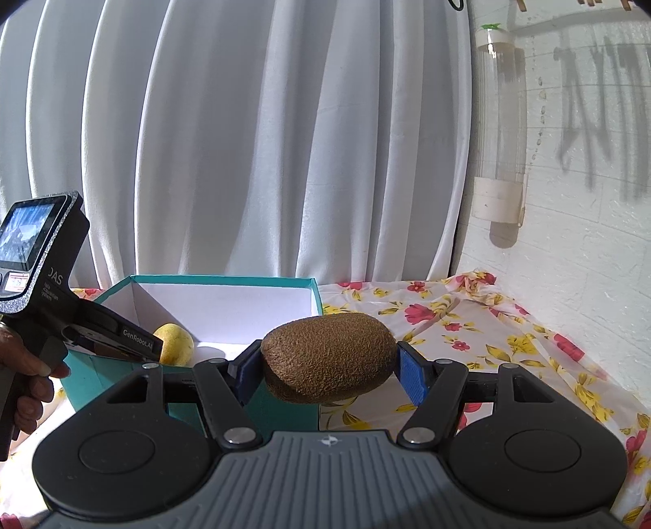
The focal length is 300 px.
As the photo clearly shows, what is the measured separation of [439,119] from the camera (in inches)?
23.28

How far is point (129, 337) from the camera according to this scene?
0.181 m

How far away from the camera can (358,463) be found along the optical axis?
48 millimetres

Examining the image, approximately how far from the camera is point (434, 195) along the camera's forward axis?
65.4 centimetres

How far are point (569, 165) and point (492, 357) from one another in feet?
1.179

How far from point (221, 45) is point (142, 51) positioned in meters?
0.163

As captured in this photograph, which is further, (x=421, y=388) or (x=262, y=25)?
(x=262, y=25)

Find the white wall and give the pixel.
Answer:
(590, 134)

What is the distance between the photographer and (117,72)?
0.370 meters

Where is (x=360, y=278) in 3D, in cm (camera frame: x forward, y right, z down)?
(67.5, 6.8, 0.9)

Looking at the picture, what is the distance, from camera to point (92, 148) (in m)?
0.400

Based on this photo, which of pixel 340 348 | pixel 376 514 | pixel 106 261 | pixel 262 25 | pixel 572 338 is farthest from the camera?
pixel 106 261

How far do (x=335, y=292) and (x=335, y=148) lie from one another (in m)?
0.292

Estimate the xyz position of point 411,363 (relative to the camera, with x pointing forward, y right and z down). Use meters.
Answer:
(0.107, 0.030, 0.033)

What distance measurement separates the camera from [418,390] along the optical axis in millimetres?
94

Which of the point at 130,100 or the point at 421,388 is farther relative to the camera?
the point at 130,100

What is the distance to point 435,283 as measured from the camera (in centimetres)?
68.0

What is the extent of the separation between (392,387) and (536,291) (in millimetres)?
360
